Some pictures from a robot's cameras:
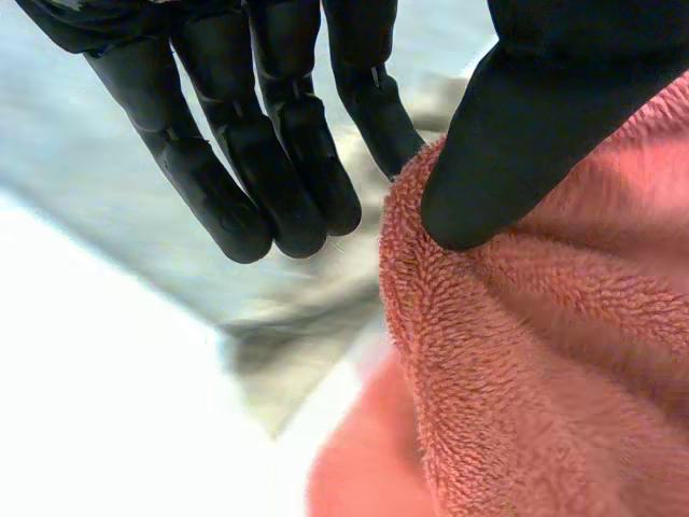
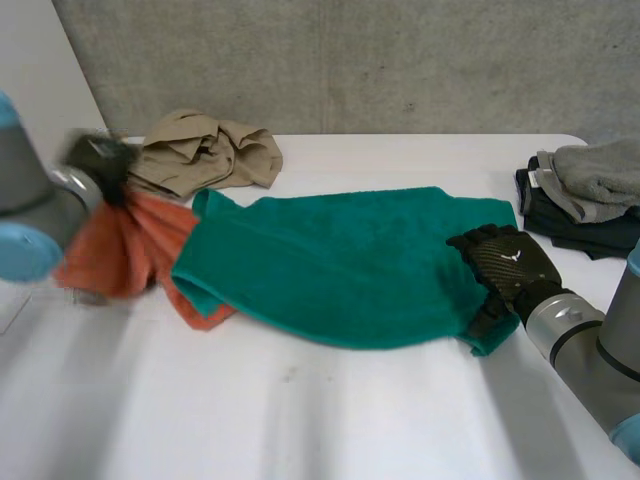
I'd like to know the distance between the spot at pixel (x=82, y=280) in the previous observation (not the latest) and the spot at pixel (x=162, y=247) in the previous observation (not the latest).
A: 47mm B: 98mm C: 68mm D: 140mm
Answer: B
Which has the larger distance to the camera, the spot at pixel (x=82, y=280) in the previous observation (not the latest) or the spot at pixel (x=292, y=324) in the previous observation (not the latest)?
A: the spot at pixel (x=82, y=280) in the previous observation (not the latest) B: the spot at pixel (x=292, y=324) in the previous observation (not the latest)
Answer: A
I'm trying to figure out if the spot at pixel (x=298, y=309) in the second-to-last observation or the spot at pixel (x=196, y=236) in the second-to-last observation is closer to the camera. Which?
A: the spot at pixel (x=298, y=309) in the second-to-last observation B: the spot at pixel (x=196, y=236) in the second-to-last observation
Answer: A
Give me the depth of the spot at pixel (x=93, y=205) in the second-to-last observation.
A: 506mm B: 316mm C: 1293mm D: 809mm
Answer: A
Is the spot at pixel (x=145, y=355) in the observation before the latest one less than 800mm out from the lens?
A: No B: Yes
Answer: B
